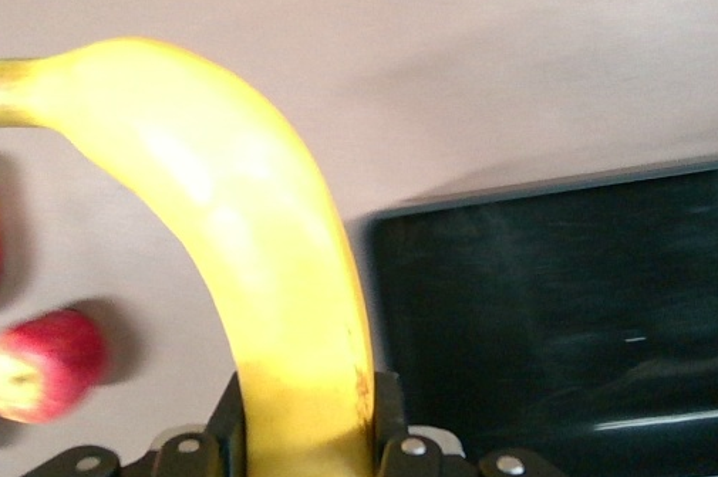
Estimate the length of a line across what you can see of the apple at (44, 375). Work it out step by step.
Physical span ~ 6.6 cm
Endpoints: (21, 323), (62, 415)
Apparent span = sqrt((62 - 21)**2 + (415 - 323)**2) = 101 px
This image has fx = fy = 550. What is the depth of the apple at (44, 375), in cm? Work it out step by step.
Distance = focal length * physical span / apparent span = 550 * 6.6 / 101 = 35.9 cm
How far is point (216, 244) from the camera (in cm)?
12.2
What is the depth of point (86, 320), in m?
0.390
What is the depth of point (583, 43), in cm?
34.1
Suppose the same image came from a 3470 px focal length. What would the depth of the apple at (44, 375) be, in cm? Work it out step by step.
Distance = focal length * physical span / apparent span = 3470 * 6.6 / 101 = 226.8 cm
